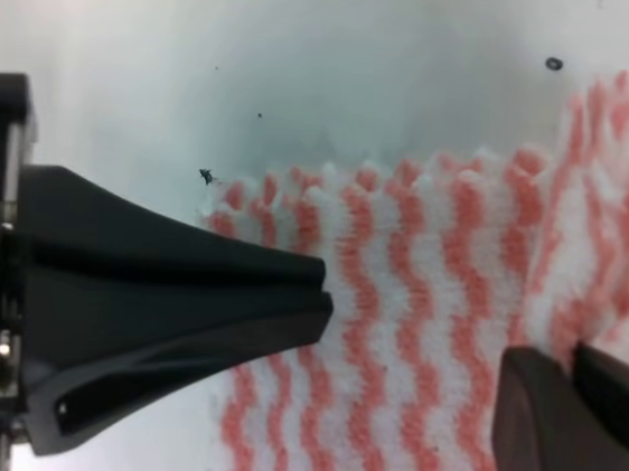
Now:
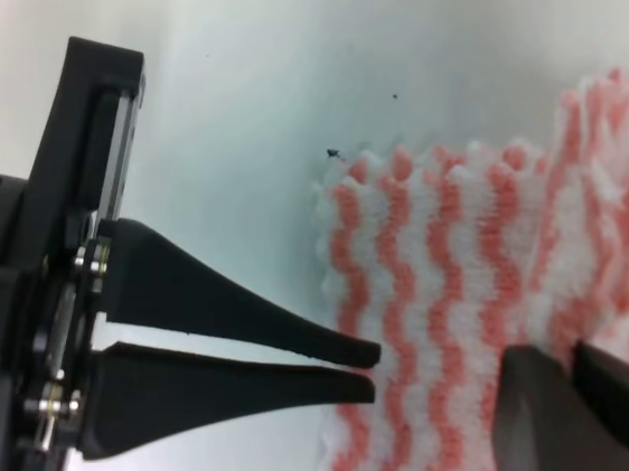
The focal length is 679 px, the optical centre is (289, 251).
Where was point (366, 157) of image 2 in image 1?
[243, 179]
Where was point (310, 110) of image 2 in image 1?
[186, 135]
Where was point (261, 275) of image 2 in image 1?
hidden
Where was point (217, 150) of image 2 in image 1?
[99, 177]
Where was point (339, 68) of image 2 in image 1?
[211, 93]
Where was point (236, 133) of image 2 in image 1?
[117, 160]
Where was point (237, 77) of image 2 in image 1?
[115, 104]
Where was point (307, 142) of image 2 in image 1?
[184, 167]
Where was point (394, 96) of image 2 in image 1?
[263, 120]
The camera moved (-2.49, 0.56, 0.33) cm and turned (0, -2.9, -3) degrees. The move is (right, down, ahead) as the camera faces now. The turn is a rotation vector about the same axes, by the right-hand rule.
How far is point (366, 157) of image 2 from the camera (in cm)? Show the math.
Match in image 1: (243, 179)
Lens distortion: small
Without the rotation = (243, 179) rotated by (0, 2.9, 3) degrees = (281, 178)
Parallax in x = 281 − 366 = -85 px
Pixels from centre = 281 − 289 = -8 px
Depth = (focal length × move right − pixels from centre × move ahead) / parallax = (679 × (-2.49) − (-8) × 0.33) / (-85) = (-1690.71 − (-2.64)) / (-85) = -1688.07 / (-85) = 19.9 cm
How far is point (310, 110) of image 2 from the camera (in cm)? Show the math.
Match in image 1: (186, 135)
Lens distortion: small
Without the rotation = (186, 135) rotated by (0, 2.9, 3) degrees = (227, 131)
Parallax in x = 227 − 310 = -83 px
Pixels from centre = 227 − 289 = -62 px
Depth = (focal length × move right − pixels from centre × move ahead) / parallax = (679 × (-2.49) − (-62) × 0.33) / (-83) = (-1690.71 − (-20.46)) / (-83) = -1670.25 / (-83) = 20.1 cm
